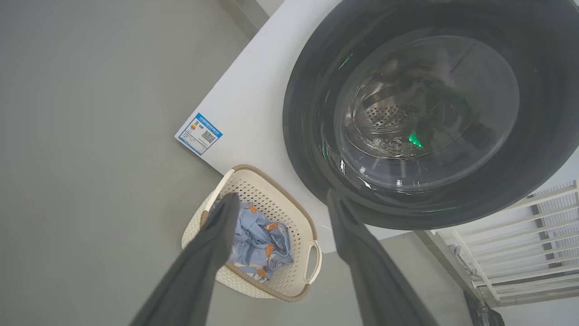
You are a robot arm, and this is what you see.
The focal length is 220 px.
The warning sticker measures 2.5 inches across.
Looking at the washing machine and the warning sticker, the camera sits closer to the washing machine.
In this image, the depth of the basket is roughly 20.6 inches.
